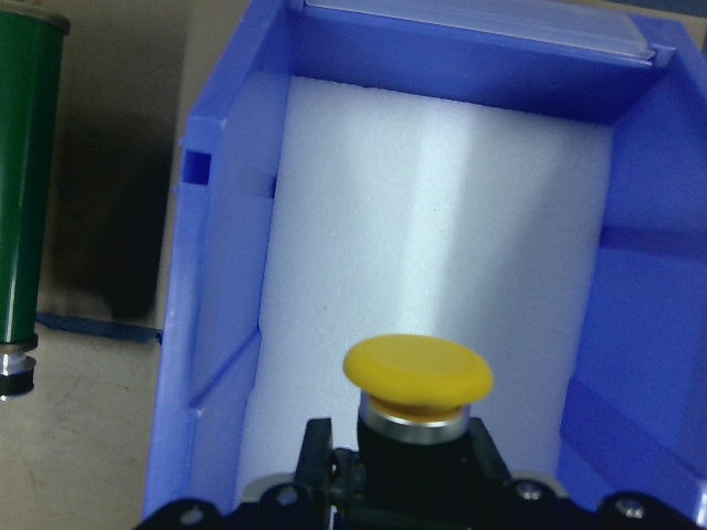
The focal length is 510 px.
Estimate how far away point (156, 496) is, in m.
0.172
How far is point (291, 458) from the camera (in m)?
0.285
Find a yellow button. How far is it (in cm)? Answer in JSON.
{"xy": [418, 374], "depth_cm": 13.7}
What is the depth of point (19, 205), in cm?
23.4
